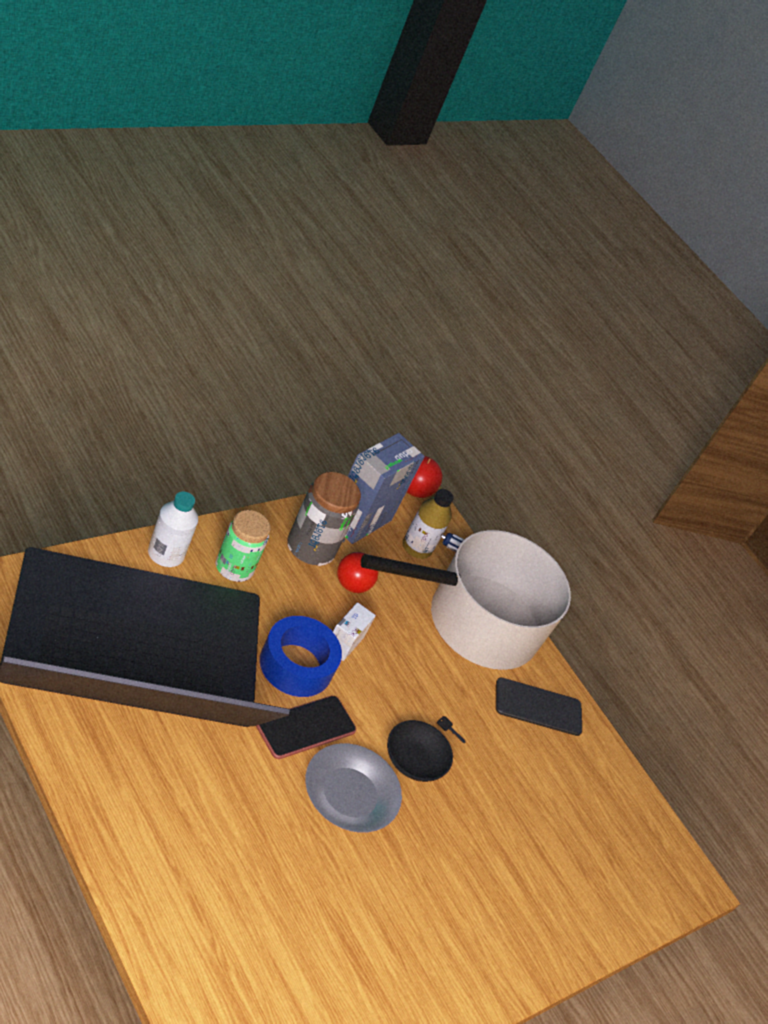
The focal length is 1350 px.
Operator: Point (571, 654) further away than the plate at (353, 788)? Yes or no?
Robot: yes
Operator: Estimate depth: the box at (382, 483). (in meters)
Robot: 2.14
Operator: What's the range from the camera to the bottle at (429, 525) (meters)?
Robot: 2.22
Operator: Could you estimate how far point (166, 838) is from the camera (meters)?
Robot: 1.76
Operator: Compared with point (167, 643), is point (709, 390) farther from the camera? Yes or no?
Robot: yes
